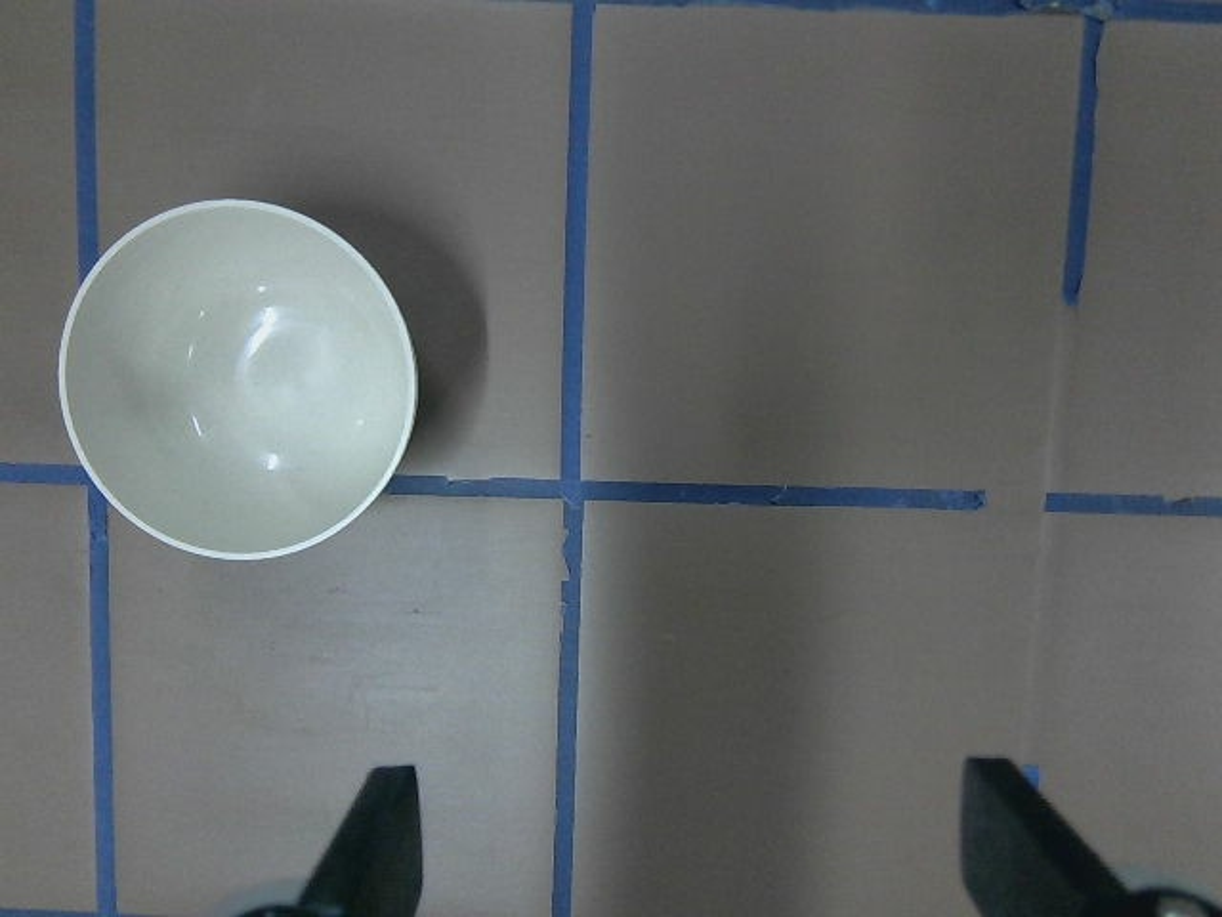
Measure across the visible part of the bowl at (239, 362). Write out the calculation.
Actual size: about 15.4 cm
Edges: (237, 201), (237, 558)
Size in pixels = 558 - 201 = 357 px
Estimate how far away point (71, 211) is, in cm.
43.6
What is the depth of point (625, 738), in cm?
45.7
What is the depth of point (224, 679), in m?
0.456
